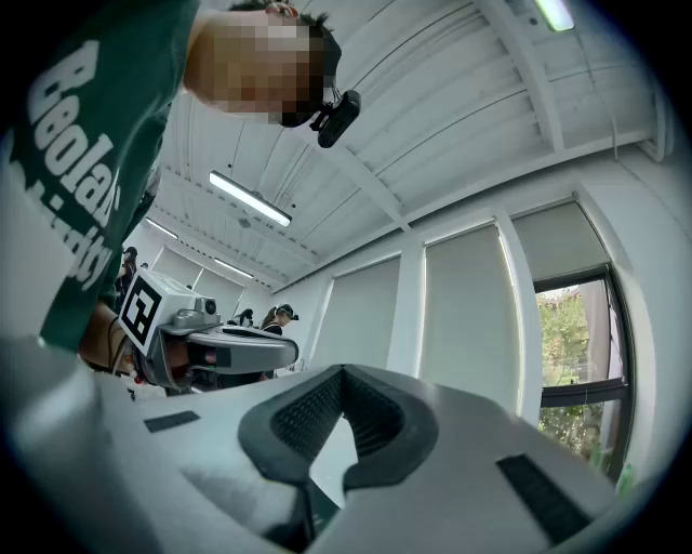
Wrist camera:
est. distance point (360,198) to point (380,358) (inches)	62
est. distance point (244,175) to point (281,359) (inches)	86
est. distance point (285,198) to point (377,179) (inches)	44
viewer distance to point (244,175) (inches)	60
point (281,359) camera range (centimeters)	14
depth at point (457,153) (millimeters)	945
